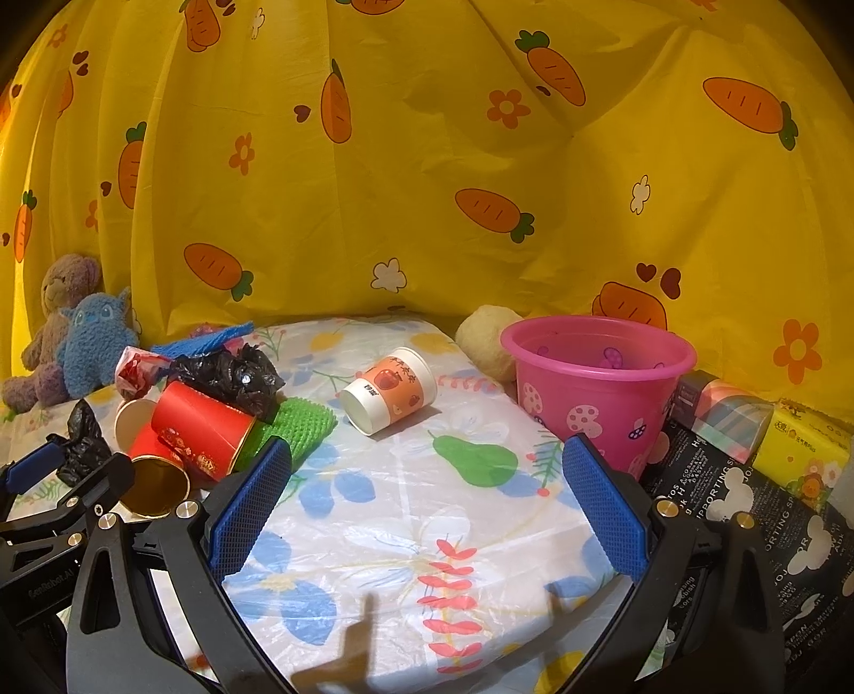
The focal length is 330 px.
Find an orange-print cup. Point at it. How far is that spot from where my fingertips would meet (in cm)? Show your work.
Where the fingertips would meet: pixel (427, 440), depth ≈ 12.9 cm
Orange-print cup: pixel (390, 390), depth ≈ 31.1 cm
Ahead = object depth − fingertip depth = 31.1 − 12.9 = 18.2 cm
Right of the fingertips ≈ -3.3 cm
Down from the fingertips ≈ 0.2 cm
Distance = √(ahead² + right² + down²) = √(18.2² + (-3.3)² + 0.2²) = 18.5 cm
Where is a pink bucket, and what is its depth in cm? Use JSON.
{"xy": [598, 390], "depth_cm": 26.5}
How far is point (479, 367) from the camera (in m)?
0.552
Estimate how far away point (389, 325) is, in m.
0.577
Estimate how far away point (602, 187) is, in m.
0.499
